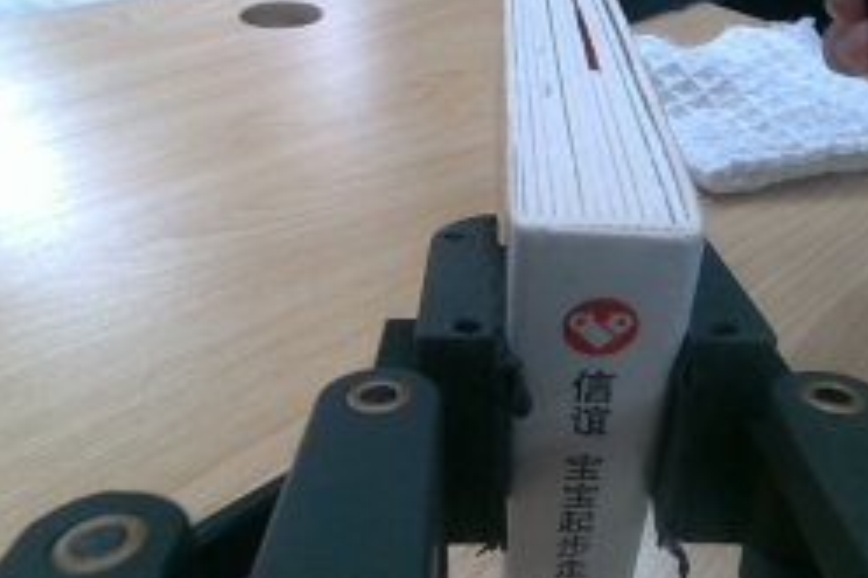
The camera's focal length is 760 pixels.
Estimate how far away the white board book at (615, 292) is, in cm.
7.5
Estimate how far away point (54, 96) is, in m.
0.355
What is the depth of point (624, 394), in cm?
8.2
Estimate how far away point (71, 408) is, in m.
0.208
